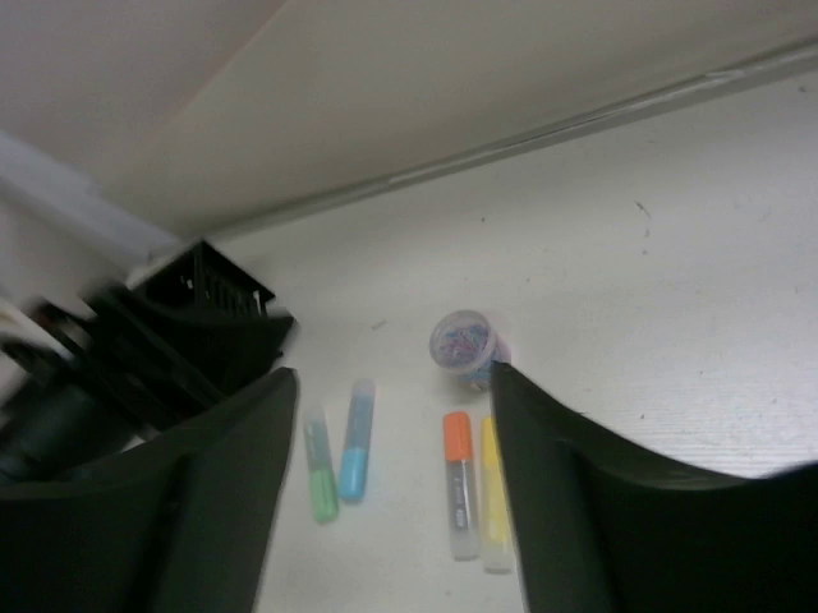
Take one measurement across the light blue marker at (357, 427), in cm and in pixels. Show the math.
Real size ≈ 12.2 cm
Edge pixels: (350, 501), (363, 379)
Apparent size = √((363 − 350)² + (501 − 379)²) = 123 px
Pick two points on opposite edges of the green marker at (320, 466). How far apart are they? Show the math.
Real size ≈ 11.8 cm
Edge pixels: (314, 409), (326, 522)
Apparent size = √((326 − 314)² + (522 − 409)²) = 114 px
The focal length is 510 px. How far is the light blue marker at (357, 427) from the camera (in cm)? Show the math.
Distance from the camera = focal length × real size / apparent size = 510 × 12.2 / 123 = 50.6 cm
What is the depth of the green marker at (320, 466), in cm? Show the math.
Distance from the camera = focal length × real size / apparent size = 510 × 11.8 / 114 = 52.8 cm
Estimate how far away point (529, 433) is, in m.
0.104
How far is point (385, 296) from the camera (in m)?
0.576
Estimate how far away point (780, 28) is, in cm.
48.8
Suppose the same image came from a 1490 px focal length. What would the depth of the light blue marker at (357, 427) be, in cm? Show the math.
Distance from the camera = focal length × real size / apparent size = 1490 × 12.2 / 123 = 147.8 cm
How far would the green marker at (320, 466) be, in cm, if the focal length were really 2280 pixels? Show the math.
Distance from the camera = focal length × real size / apparent size = 2280 × 11.8 / 114 = 236.0 cm
